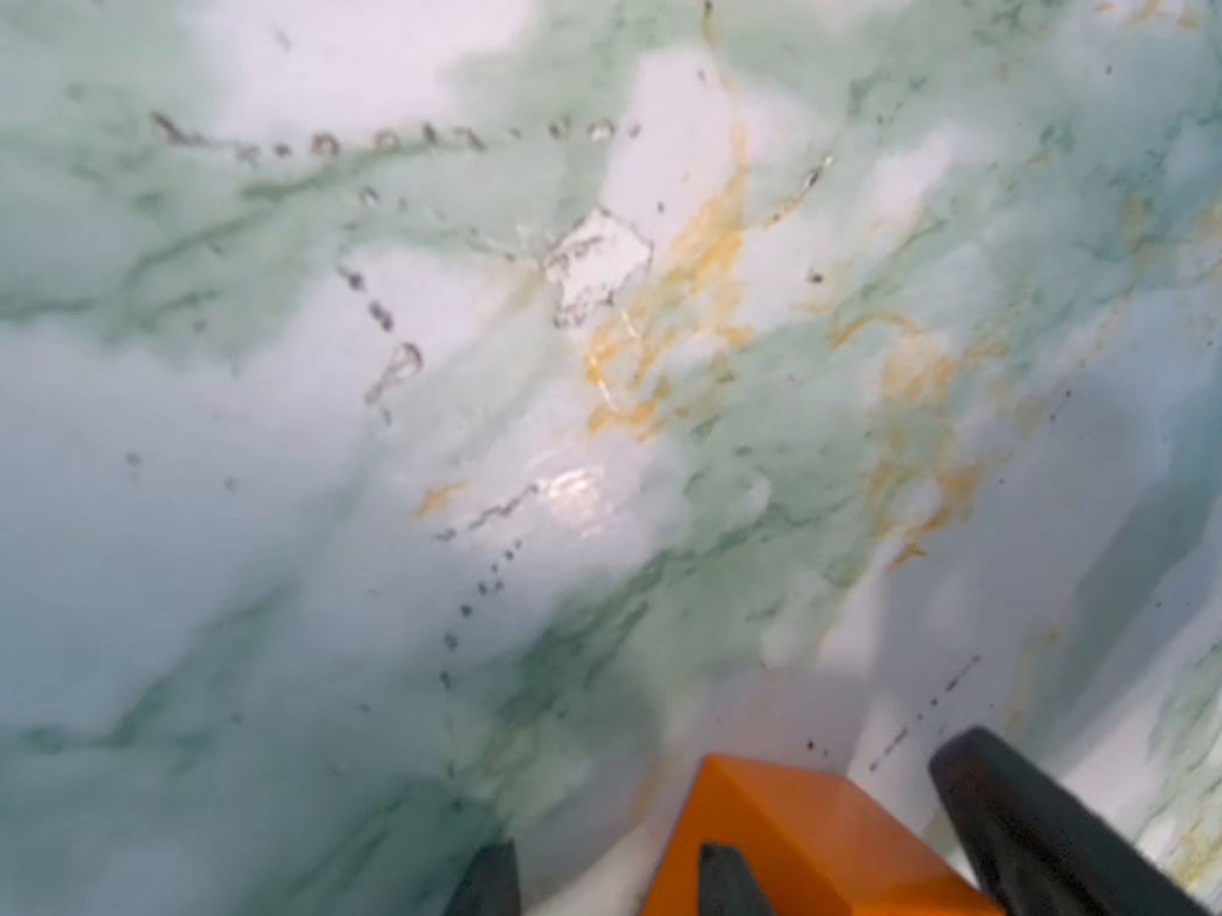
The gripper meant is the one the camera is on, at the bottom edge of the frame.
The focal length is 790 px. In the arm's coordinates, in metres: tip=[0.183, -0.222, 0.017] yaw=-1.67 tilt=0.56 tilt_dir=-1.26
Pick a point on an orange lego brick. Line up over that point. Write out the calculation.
Orange lego brick: pixel (791, 868)
Going straight down, the gripper lands at: (554, 844)
Error right in the image ≈ 0.022 m
Error up in the image ≈ 0.001 m
Image right, in the arm's axes = (cos(yaw), sin(yaw)) = (cos(-1.67), sin(-1.67)) = (-0.099, -0.995)
Image up, in the arm's axes = (-sin(yaw), cos(yaw)) = (0.995, -0.099)
Move = error right × image right + error up × image up = 0.022 × (-0.099, -0.995) + 0.001 × (0.995, -0.099) = (-0.001, -0.022) m
Goal = tip + move = (0.183, -0.222) + (-0.001, -0.022) = (0.182, -0.244) m
Length of the move = √((-0.001)² + (-0.022)²) = 0.022 m
Already lined up (within 0.02 m)? 0.022 ≥ 0.02, so no
